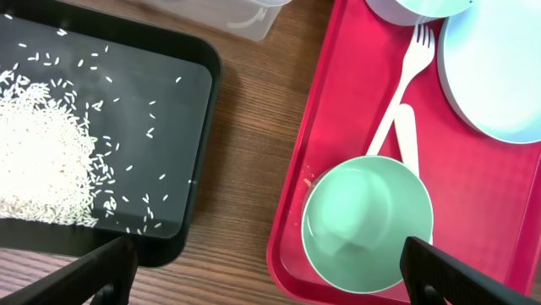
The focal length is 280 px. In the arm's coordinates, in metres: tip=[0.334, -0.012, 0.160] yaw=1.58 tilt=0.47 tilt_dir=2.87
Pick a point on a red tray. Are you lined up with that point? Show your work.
Red tray: pixel (479, 178)
Where the gripper would land: (244, 187)
Offset right in the picture ≈ 0.261 m
Offset up in the picture ≈ 0.009 m
Picture right, in the arm's axes = (cos(yaw), sin(yaw)) = (cos(1.58), sin(1.58)) = (-0.009, 1.000)
Picture up, in the arm's axes = (-sin(yaw), cos(yaw)) = (-1.000, -0.009)
Move = offset right × picture right + offset up × picture up = 0.261 × (-0.009, 1.000) + 0.009 × (-1.000, -0.009) = (-0.011, 0.261) m
Goal = tip + move = (0.334, -0.012) + (-0.011, 0.261) = (0.323, 0.249) m
Length of the move = √((-0.011)² + 0.261²) = 0.261 m
Lined up (within 0.02 m)? 0.261 ≥ 0.02, so no
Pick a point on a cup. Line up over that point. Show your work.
Cup: pixel (368, 204)
Where the gripper would land: (244, 187)
Offset right in the picture ≈ 0.125 m
Offset up in the picture ≈ -0.017 m
Picture right, in the arm's axes = (cos(yaw), sin(yaw)) = (cos(1.58), sin(1.58)) = (-0.009, 1.000)
Picture up, in the arm's axes = (-sin(yaw), cos(yaw)) = (-1.000, -0.009)
Move = offset right × picture right + offset up × picture up = 0.125 × (-0.009, 1.000) + (-0.017) × (-1.000, -0.009) = (0.016, 0.125) m
Goal = tip + move = (0.334, -0.012) + (0.016, 0.125) = (0.350, 0.113) m
Length of the move = √(0.016² + 0.125²) = 0.126 m
Lined up before moving (within 0.02 m)? 0.126 ≥ 0.02, so no
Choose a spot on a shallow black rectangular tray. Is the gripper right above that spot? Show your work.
Shallow black rectangular tray: pixel (70, 241)
Where the gripper would land: (244, 187)
Offset right in the picture ≈ -0.144 m
Offset up in the picture ≈ -0.042 m
Picture right, in the arm's axes = (cos(yaw), sin(yaw)) = (cos(1.58), sin(1.58)) = (-0.009, 1.000)
Picture up, in the arm's axes = (-sin(yaw), cos(yaw)) = (-1.000, -0.009)
Move = offset right × picture right + offset up × picture up = -0.144 × (-0.009, 1.000) + (-0.042) × (-1.000, -0.009) = (0.043, -0.144) m
Goal = tip + move = (0.334, -0.012) + (0.043, -0.144) = (0.377, -0.156) m
Length of the move = √(0.043² + (-0.144)²) = 0.150 m
Lined up (within 0.02 m)? 0.150 ≥ 0.02, so no
